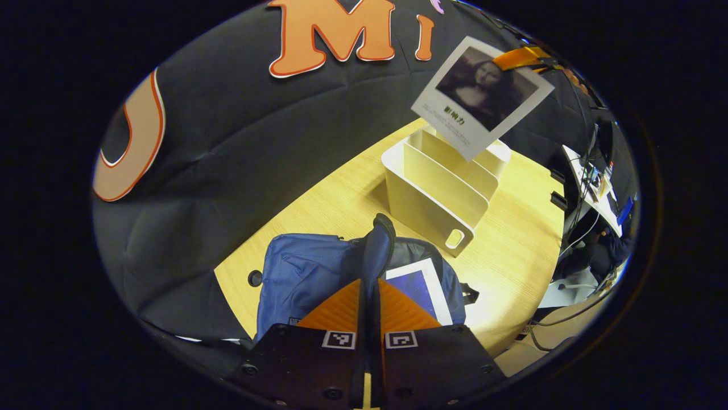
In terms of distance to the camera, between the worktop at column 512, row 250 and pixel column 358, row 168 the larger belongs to pixel column 358, row 168.
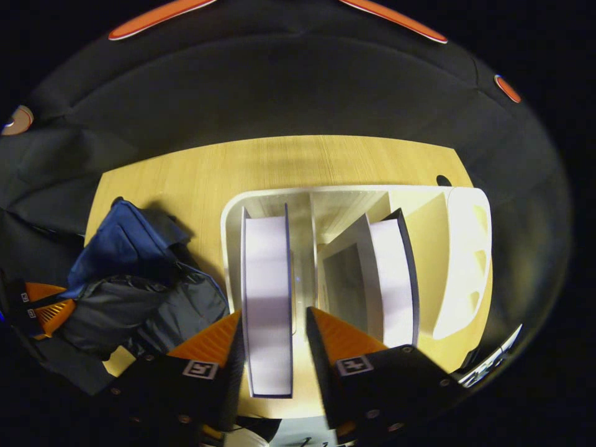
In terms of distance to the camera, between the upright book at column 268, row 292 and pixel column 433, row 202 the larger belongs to pixel column 433, row 202.
